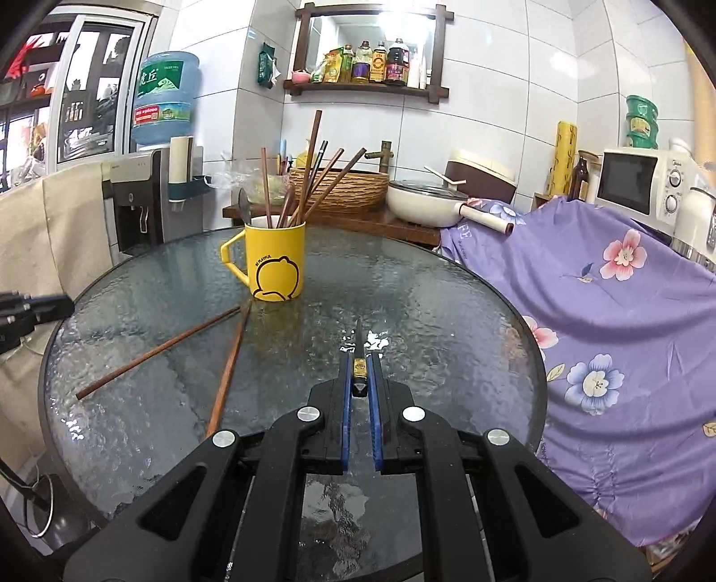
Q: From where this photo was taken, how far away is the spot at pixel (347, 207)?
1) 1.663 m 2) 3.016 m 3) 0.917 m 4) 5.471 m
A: 3
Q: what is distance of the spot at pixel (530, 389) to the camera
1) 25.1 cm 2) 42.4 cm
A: 1
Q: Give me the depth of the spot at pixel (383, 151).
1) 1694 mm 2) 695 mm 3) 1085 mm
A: 3
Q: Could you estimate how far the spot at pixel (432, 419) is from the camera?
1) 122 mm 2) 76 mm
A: 2
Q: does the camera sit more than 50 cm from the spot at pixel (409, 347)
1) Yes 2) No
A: 2
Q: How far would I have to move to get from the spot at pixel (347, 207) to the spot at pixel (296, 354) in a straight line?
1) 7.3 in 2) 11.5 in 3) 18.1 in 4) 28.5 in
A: 4
